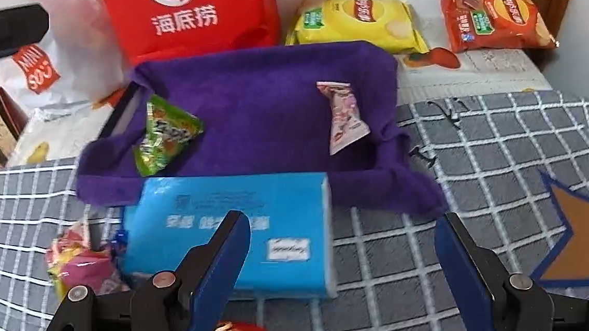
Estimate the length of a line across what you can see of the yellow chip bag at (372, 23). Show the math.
Real size ≈ 16.2 cm
Edge pixels: (297, 18), (414, 27)
Size in pixels = √((414 - 297)² + (27 - 18)²) = 117 px
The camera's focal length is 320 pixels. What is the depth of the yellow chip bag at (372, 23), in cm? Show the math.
Depth = focal length × real size / size in pixels = 320 × 16.2 / 117 = 44.3 cm
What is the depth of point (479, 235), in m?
0.242
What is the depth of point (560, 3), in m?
0.434
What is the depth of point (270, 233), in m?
0.196
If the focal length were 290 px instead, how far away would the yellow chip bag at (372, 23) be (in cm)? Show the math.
Depth = focal length × real size / size in pixels = 290 × 16.2 / 117 = 40.2 cm
